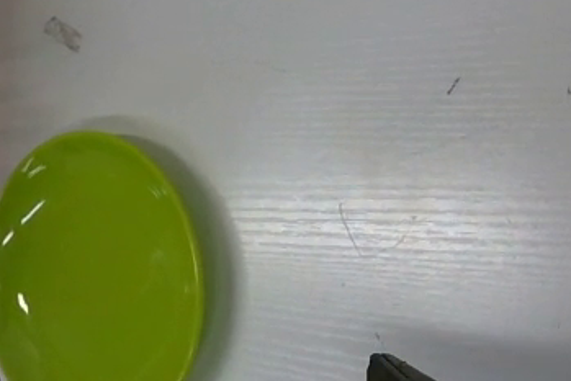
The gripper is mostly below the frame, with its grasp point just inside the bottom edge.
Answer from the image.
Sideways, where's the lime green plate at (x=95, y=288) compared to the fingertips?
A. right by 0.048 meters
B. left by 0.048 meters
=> B. left by 0.048 meters
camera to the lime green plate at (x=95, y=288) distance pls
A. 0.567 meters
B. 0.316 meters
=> B. 0.316 meters
